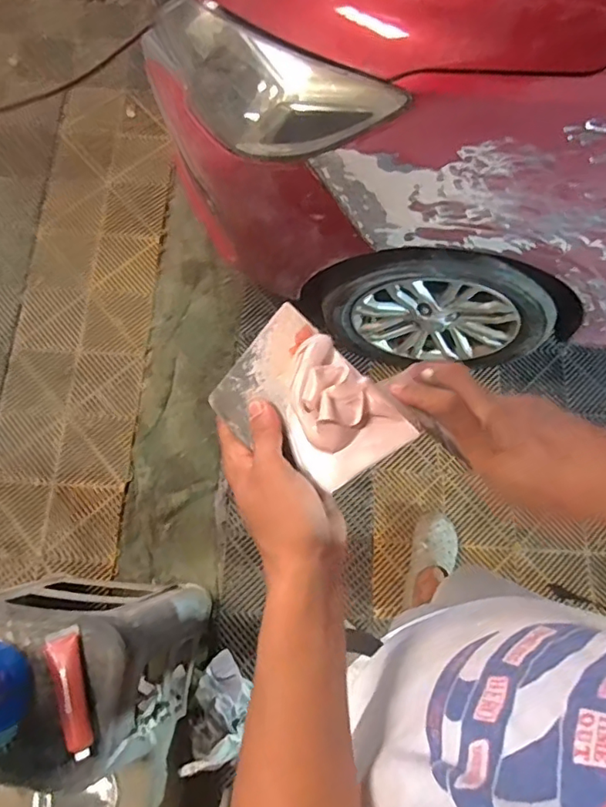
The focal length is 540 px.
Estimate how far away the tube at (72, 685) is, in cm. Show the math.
Endpoints: (61, 630), (79, 761)
True size ≈ 19.8 cm
Size in the image = √((79 - 61)² + (761 - 630)²) = 132 px
Distance from the camera = focal length · true size / size in the image = 540 · 19.8 / 132 = 81.0 cm
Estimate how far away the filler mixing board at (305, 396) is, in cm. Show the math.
Endpoints: (266, 324), (400, 449)
True size ≈ 13.6 cm
Size in the image = √((400 - 266)² + (449 - 324)²) = 183 px
Distance from the camera = focal length · true size / size in the image = 540 · 13.6 / 183 = 40.1 cm
